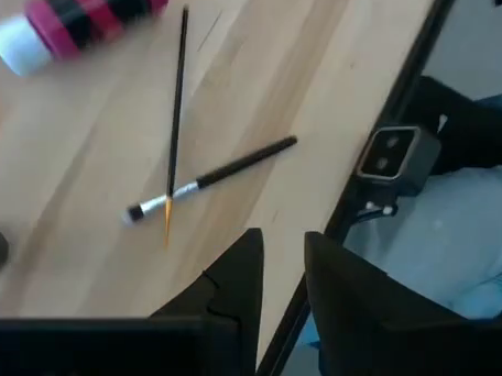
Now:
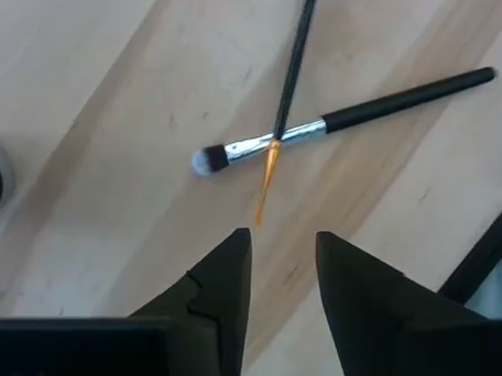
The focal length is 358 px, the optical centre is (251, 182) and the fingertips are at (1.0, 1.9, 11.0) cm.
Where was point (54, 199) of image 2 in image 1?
[37, 256]
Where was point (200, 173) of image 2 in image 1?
[128, 223]
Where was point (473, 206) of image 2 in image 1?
[309, 218]
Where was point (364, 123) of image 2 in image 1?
[223, 179]
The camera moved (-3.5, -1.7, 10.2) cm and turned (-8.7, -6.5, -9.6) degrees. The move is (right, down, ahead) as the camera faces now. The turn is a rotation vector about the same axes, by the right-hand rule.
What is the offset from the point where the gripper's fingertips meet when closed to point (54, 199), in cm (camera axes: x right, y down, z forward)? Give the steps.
Match in image 1: (37, 256)
Lens distortion: small, but the parallax is too slight for a reliable depth
Depth by eye ≈ 13.4 cm
Right of the camera = (x - centre x) · depth / focal length = (54 - 251) · 13.4 / 358 = -7.4 cm
Down from the camera = (y - centre y) · depth / focal length = (199 - 182) · 13.4 / 358 = 0.6 cm
Offset = (right, down, depth) - fingertips = (-7.4, 0.6, 13.4) - (1.0, 1.9, 11.0) = (-8.4, -1.3, 2.4) cm
Between the fingers? no
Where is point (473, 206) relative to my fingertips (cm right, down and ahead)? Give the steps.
Match in image 1: (309, 218)
Lens distortion: small
Without the rotation = (309, 218) rotated by (8.7, 6.5, 9.6) degrees = (349, 177)
Parallax in x = 349 - 473 = -124 px
Pixels from centre = 349 - 251 = 98 px
Depth = (focal length · move right - pixels from centre · move ahead) / parallax = (358 · (-3.5) - 98 · 10.2) / (-124) = (-1253 - 999.6) / (-124) = -2252.6 / (-124) = 18.2 cm
Right of the camera ≈ 11.5 cm
Down from the camera ≈ 1.2 cm
Offset = (right, down, depth) - fingertips = (11.5, 1.2, 18.2) - (1.0, 1.9, 11.0) = (10.5, -0.7, 7.2) cm
Between the fingers? no
